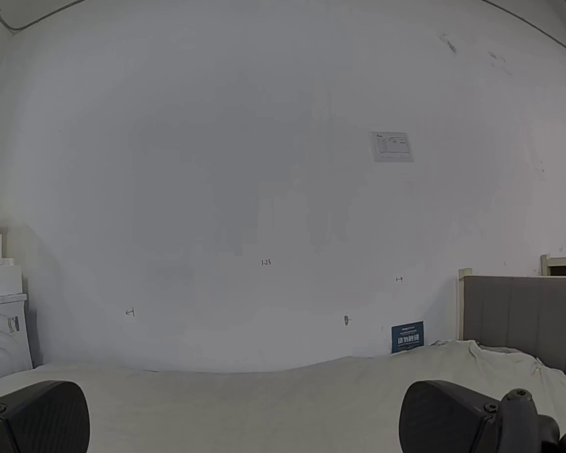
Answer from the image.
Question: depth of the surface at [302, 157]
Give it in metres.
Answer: From the lens, the surface at [302, 157] is about 1.275 m away.

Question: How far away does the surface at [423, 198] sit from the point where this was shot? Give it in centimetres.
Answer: From the viewpoint of this photo, the surface at [423, 198] is 130.1 cm away.

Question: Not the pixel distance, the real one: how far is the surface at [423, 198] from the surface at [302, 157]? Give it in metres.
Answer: The estimated distance from the surface at [302, 157] to the surface at [423, 198] is 0.634 m.

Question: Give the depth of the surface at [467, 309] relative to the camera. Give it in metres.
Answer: From where the picture was taken, the surface at [467, 309] is about 1.094 m away.

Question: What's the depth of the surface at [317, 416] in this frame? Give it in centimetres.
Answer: The surface at [317, 416] appears at a camera distance of 65.5 cm.

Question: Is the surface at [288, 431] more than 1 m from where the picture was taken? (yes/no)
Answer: No

